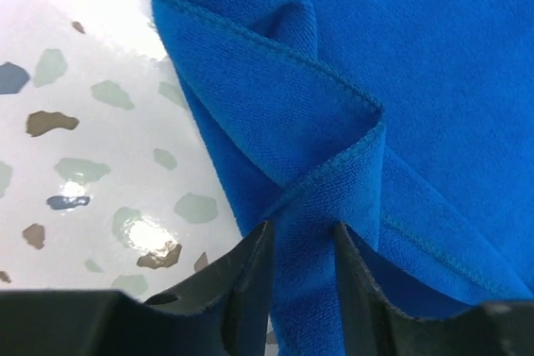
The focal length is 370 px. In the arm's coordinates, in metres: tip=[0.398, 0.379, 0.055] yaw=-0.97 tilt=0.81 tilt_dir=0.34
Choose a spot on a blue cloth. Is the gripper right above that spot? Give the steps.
Blue cloth: at (470, 182)
Spot straight below the gripper: (301, 229)
Error right in the picture ≈ 0.101 m
Error up in the picture ≈ 0.015 m
Picture right, in the arm's axes = (cos(yaw), sin(yaw)) = (cos(-0.97), sin(-0.97)) = (0.565, -0.825)
Picture up, in the arm's axes = (-sin(yaw), cos(yaw)) = (0.825, 0.565)
Move = error right * picture right + error up * picture up = 0.101 * (0.565, -0.825) + 0.015 * (0.825, 0.565) = (0.069, -0.075) m
New position = tip + move = (0.398, 0.379) + (0.069, -0.075) = (0.467, 0.304) m
Distance to move = sqrt(0.069^2 + (-0.075)^2) = 0.102 m
Lined up (within 0.02 m)? 0.102 >= 0.02, so no
